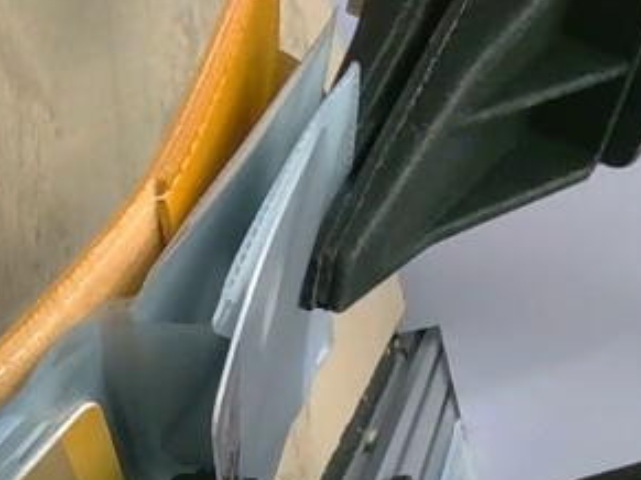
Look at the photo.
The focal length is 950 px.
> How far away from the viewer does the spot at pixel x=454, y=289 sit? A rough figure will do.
It's about 69 cm away.
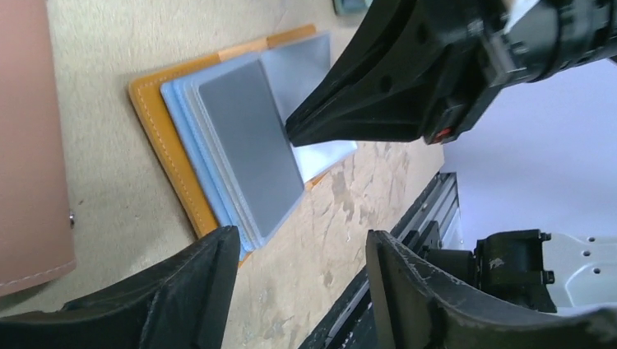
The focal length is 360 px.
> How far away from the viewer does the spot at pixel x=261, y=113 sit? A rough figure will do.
It's about 20 cm away.
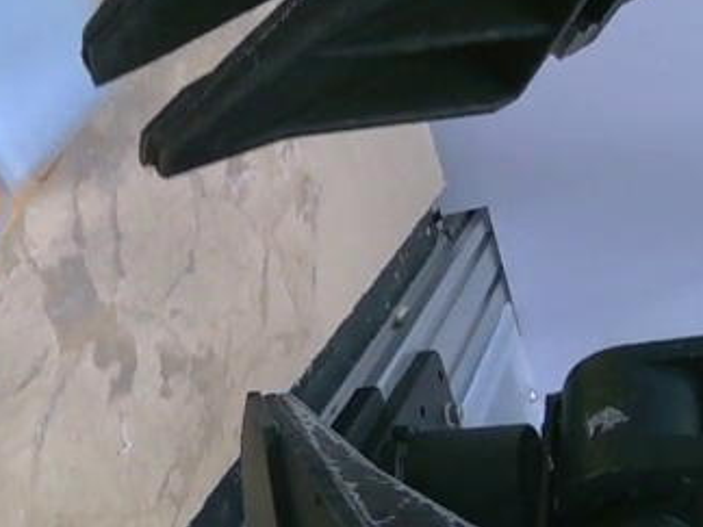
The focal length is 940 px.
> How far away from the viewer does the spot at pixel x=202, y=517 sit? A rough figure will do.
It's about 31 cm away.
